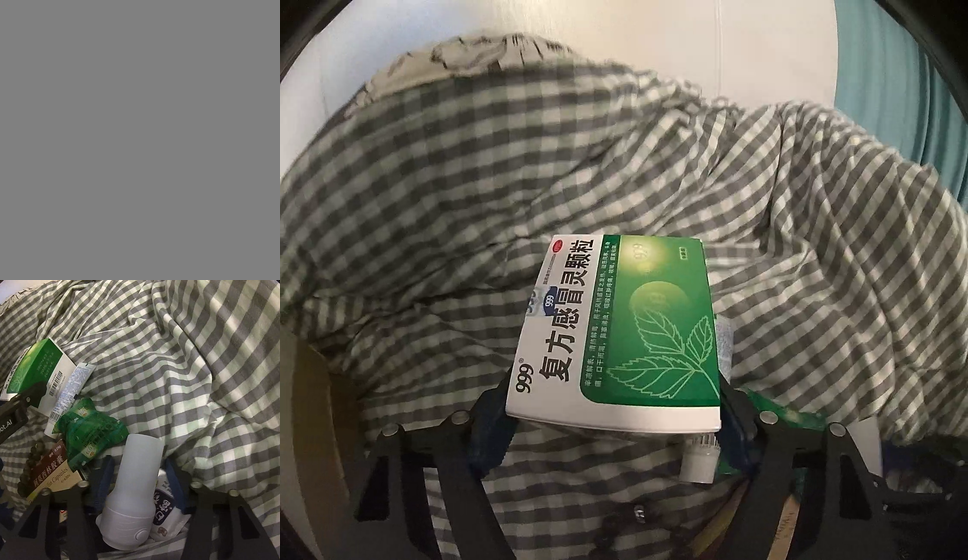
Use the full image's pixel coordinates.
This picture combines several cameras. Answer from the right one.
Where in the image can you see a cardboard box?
[315, 410]

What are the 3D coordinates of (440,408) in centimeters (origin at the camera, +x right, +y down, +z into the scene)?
(-12.2, 8.0, 14.5)

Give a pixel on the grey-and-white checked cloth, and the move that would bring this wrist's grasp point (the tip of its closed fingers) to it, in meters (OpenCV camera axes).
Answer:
(796, 215), offset (0.159, -0.103, 0.053)

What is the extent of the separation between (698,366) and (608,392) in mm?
33

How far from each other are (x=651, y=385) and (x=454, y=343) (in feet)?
0.510

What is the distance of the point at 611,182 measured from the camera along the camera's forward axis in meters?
0.165

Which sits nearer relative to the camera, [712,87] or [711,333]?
[711,333]

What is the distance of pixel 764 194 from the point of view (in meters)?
0.187

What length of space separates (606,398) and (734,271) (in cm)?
13.8

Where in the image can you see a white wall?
(625, 52)

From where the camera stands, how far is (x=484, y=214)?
0.159m

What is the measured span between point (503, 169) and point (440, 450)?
0.149 metres

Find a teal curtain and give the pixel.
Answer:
(882, 65)

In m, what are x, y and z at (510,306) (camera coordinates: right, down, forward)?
(-0.076, 0.009, 0.185)

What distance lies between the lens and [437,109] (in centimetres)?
9.0

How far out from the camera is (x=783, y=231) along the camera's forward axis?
18.1cm

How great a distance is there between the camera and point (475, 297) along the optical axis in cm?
18.5

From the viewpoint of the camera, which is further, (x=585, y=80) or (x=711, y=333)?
(x=585, y=80)

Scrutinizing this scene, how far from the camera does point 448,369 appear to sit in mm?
162

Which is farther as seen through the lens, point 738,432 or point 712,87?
point 712,87

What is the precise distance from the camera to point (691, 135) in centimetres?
16.9
